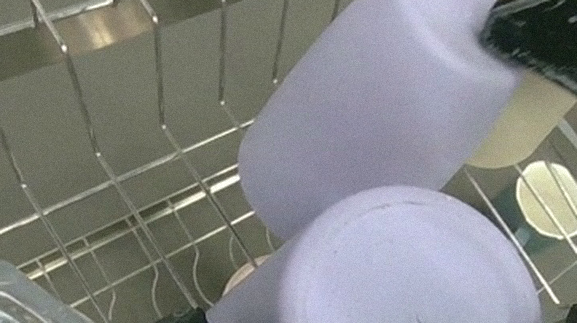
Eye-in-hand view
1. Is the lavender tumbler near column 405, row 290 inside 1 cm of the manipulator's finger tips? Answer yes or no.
No
